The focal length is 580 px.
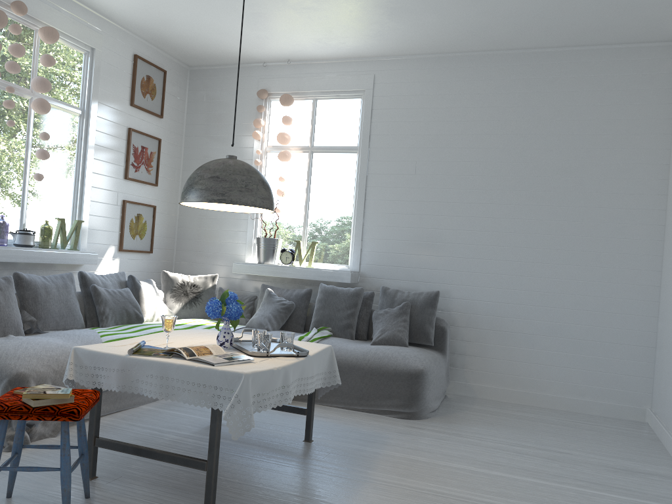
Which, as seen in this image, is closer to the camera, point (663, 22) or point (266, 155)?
point (663, 22)

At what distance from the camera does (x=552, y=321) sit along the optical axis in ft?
19.5

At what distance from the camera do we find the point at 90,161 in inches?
238

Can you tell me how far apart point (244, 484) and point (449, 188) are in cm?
407

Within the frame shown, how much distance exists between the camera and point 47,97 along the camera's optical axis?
556 centimetres

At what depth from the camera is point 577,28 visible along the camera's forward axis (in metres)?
5.49

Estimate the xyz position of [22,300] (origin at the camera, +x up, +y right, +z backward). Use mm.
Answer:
(-317, -2589, -4807)

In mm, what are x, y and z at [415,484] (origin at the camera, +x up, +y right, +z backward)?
(-1339, 477, -3508)

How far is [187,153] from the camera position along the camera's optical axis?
7503 mm

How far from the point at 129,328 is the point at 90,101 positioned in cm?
243

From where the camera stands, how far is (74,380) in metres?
3.12

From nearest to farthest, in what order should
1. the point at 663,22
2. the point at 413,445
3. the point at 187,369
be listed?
the point at 187,369
the point at 413,445
the point at 663,22

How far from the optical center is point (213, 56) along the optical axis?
7.02 m

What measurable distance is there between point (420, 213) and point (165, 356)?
392 centimetres

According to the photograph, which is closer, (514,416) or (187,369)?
(187,369)

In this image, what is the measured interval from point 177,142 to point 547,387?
525cm

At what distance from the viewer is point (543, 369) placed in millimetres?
5959

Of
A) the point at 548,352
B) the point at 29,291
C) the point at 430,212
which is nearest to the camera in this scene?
the point at 29,291

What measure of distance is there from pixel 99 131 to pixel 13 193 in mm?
1221

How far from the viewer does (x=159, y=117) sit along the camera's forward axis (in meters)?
7.03

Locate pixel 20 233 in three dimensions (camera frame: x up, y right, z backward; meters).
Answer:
(0.26, -2.83, -5.21)

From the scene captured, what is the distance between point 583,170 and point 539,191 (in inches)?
18.3
